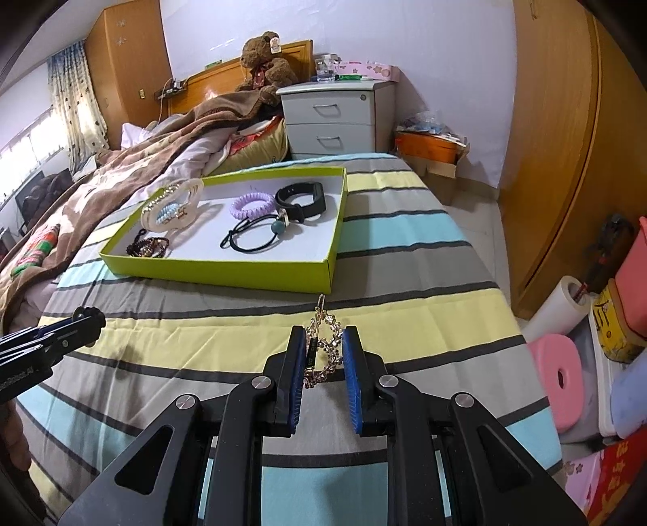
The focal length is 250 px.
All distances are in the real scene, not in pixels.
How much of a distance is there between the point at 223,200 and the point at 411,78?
1.207 m

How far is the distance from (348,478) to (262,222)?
23.5 centimetres

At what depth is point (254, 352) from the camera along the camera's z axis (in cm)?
15.5

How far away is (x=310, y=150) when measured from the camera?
979 millimetres

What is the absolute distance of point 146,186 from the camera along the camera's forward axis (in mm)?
557

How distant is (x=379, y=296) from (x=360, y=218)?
0.098 metres

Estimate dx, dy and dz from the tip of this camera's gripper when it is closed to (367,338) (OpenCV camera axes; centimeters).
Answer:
(2.8, 0.6, 2.5)

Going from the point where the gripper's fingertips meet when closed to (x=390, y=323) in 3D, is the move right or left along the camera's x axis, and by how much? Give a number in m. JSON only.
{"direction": "right", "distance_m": 0.044}

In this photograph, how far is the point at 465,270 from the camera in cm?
18.2

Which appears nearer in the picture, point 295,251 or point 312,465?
point 312,465

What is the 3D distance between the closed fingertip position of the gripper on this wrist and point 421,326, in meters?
0.070

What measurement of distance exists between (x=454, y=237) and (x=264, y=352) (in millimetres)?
192

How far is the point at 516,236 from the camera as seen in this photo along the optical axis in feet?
2.371

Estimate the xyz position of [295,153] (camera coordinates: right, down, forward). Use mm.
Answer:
(-117, -524, 1017)

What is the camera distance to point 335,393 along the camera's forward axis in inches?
5.20

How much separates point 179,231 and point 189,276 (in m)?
0.103

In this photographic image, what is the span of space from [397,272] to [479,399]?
113 millimetres

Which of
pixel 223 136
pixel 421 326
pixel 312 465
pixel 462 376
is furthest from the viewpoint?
pixel 223 136

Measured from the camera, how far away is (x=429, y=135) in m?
0.948

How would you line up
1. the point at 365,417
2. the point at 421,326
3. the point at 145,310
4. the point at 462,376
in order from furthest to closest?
the point at 145,310
the point at 421,326
the point at 462,376
the point at 365,417

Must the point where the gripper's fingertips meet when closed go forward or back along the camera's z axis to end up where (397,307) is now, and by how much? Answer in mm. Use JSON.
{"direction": "forward", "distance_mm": 38}

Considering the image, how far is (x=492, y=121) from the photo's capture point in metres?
0.857

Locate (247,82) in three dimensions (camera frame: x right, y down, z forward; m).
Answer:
(-0.377, -0.963, 0.954)

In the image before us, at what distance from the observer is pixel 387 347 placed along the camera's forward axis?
0.148 meters

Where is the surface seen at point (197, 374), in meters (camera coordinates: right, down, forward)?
(-0.085, 0.070, 0.146)

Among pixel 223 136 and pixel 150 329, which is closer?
pixel 150 329
